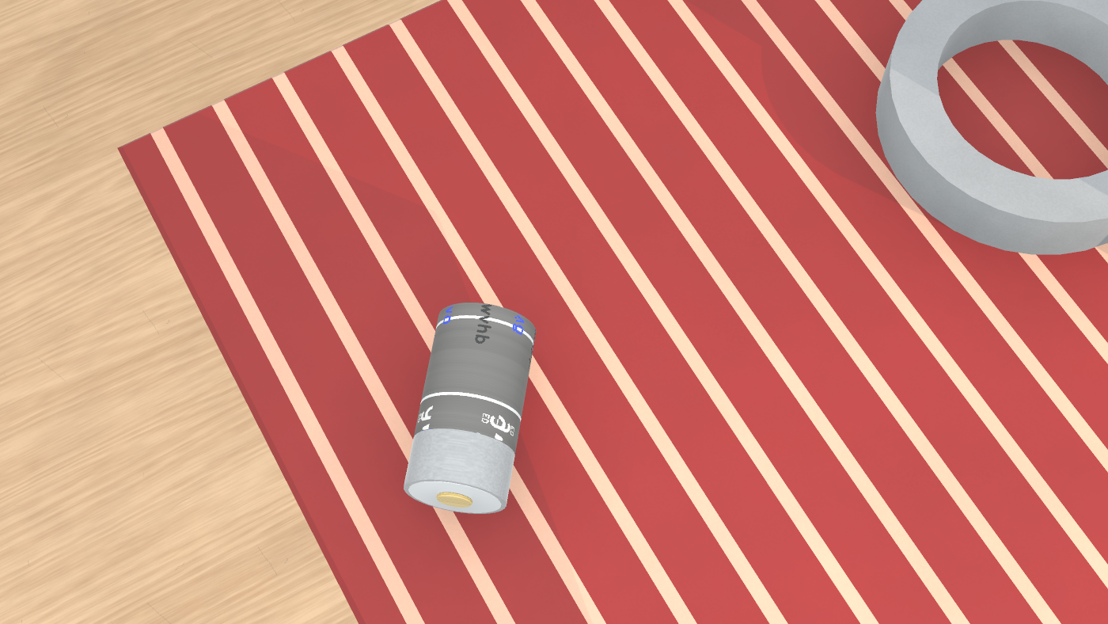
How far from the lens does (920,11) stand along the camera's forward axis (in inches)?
19.74

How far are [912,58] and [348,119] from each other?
20.7 centimetres

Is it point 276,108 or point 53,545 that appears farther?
point 53,545

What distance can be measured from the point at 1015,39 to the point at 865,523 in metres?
0.205

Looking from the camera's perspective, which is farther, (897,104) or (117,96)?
(117,96)

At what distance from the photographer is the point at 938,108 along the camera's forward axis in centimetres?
48.4

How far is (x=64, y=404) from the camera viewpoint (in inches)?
48.00

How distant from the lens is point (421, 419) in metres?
0.434

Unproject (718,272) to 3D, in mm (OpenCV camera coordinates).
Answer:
(58, -14, 484)

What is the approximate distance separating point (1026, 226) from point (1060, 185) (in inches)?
0.73

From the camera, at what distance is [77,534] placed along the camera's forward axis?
1169mm

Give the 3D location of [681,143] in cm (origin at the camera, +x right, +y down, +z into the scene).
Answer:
(4.7, -6.2, 50.6)

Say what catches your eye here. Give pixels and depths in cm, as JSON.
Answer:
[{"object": "battery", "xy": [471, 409], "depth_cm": 42.7}]

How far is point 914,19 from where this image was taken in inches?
19.68

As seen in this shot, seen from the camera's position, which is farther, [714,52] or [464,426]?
[714,52]

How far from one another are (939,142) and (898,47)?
0.137 ft

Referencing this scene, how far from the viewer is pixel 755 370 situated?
18.42 inches

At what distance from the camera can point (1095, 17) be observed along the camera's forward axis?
500 millimetres
